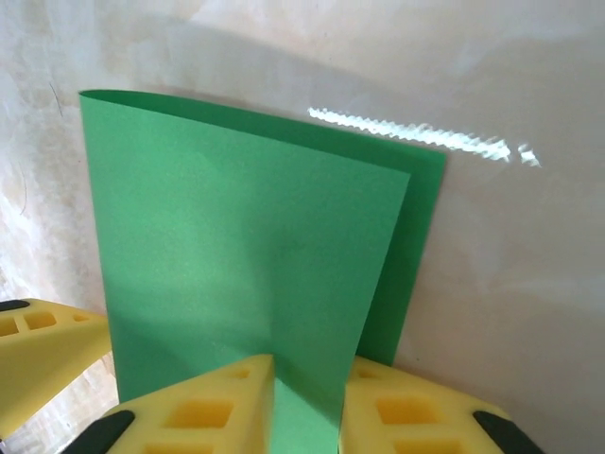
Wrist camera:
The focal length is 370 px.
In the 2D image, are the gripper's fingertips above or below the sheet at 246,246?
Below.
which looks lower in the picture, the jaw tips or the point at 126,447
The point at 126,447.
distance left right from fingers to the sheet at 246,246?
0.5 inches to the left.
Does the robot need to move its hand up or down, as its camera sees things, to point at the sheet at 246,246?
Up.
